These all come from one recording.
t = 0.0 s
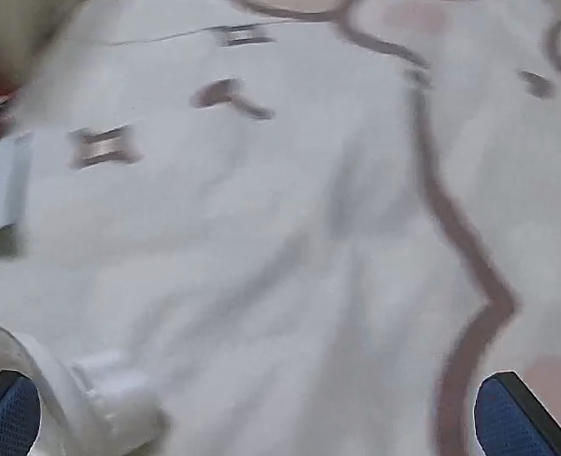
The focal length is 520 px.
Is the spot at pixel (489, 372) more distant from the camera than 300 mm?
No.
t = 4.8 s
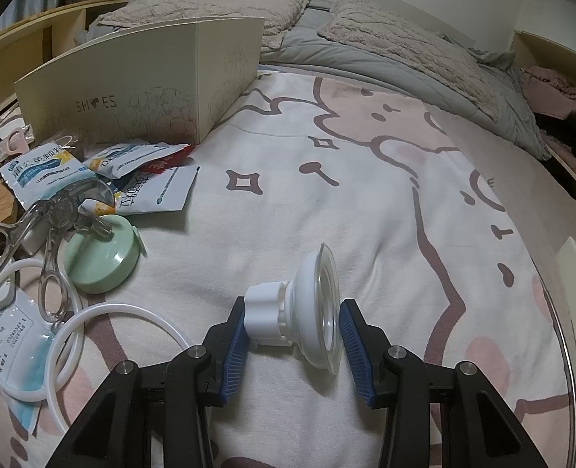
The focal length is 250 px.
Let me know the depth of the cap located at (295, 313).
89 mm.
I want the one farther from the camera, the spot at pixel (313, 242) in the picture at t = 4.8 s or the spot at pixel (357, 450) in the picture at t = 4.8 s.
The spot at pixel (313, 242) in the picture at t = 4.8 s.
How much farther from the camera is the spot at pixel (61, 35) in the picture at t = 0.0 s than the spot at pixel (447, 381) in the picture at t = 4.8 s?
201 mm.
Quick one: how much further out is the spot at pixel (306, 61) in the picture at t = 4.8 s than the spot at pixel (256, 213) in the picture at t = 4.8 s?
450 mm.
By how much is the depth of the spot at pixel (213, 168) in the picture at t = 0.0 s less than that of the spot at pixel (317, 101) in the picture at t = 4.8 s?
137 mm.
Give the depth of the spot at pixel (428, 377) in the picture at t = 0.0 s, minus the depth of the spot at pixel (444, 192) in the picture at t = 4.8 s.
-61 mm.
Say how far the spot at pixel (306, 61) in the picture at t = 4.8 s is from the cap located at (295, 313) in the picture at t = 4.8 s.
749 mm.
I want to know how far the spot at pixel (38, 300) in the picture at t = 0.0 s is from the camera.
161 mm.
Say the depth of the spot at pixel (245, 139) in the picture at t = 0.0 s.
215 mm.
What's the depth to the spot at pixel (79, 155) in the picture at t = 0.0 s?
204 mm.
